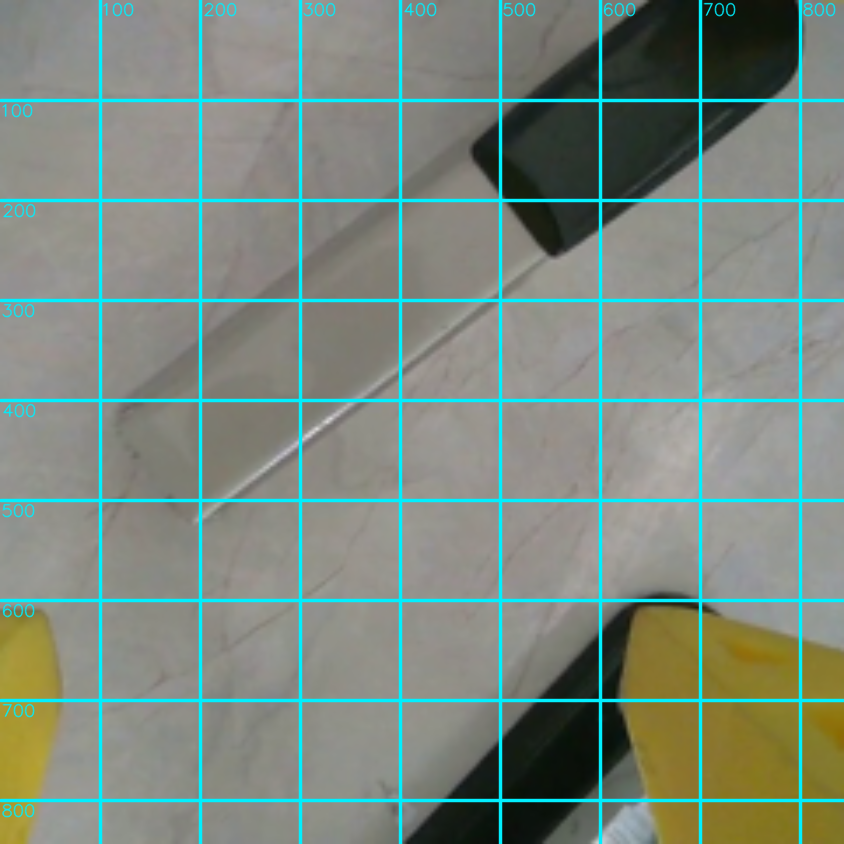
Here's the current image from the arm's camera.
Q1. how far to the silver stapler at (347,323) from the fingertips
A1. ~0.072 meters.

